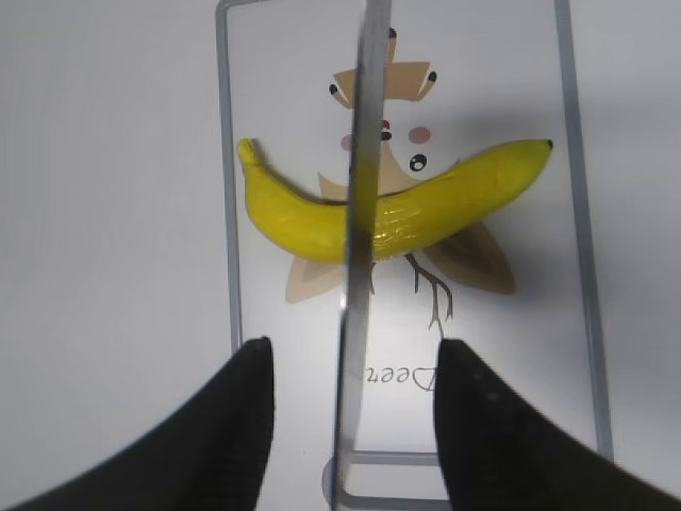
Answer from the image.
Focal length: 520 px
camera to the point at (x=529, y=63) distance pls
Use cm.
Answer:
about 31.5cm
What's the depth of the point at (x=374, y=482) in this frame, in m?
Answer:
about 0.317m
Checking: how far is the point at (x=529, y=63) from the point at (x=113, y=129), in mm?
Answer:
about 282mm
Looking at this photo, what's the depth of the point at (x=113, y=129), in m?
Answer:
about 0.375m
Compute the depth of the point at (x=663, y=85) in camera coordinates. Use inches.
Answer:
about 11.8in
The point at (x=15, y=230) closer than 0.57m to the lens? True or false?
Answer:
true
